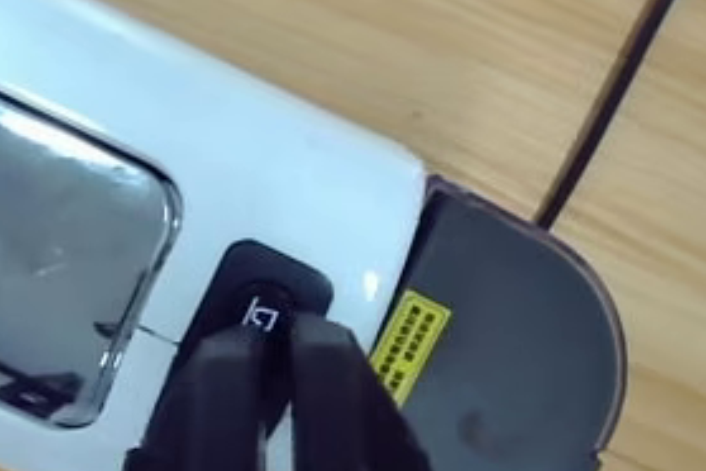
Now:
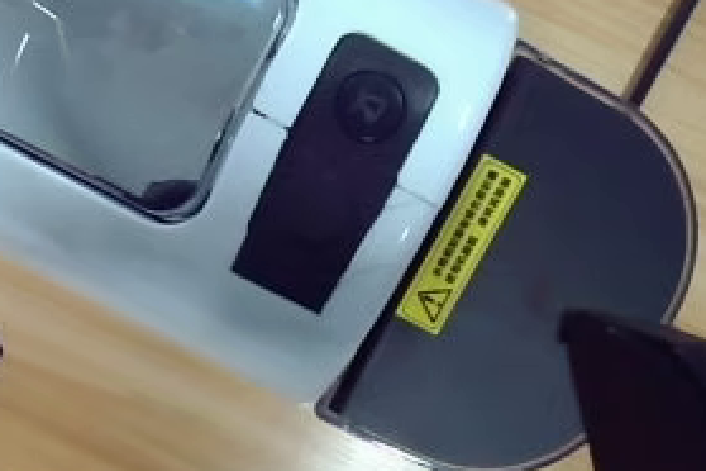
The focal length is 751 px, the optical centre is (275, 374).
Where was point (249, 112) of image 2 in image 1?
[136, 329]
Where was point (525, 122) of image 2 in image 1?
[446, 256]
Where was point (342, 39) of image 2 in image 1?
[231, 247]
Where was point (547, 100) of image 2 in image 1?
[468, 231]
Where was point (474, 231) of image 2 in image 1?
[400, 366]
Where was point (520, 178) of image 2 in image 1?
[443, 313]
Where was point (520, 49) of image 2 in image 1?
[435, 186]
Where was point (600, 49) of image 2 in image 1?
[550, 96]
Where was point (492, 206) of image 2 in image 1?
[417, 341]
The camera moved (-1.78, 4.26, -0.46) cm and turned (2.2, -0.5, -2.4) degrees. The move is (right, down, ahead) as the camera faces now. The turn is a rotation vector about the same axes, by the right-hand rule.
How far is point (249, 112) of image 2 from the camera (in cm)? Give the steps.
Same point in image 1: (136, 329)
Lens distortion: small
Without the rotation = (136, 329) rotated by (-2.2, 0.5, 2.4) degrees = (144, 352)
Disparity in y = 352 - 112 = 240 px
Pixels from centre = 352 - 374 = -22 px
Depth = (focal length * move down - pixels from centre * move ahead) / disparity = (751 * 4.26 - (-22) * (-0.46)) / 240 = (3199.26 - 10.12) / 240 = 3189.14 / 240 = 13.3 cm
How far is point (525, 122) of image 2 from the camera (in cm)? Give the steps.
Same point in image 1: (446, 256)
Lens distortion: small
Without the rotation = (446, 256) rotated by (-2.2, 0.5, 2.4) degrees = (456, 293)
Disparity in y = 293 - 122 = 171 px
Pixels from centre = 293 - 374 = -81 px
Depth = (focal length * move down - pixels from centre * move ahead) / disparity = (751 * 4.26 - (-81) * (-0.46)) / 171 = (3199.26 - 37.26) / 171 = 3162 / 171 = 18.5 cm
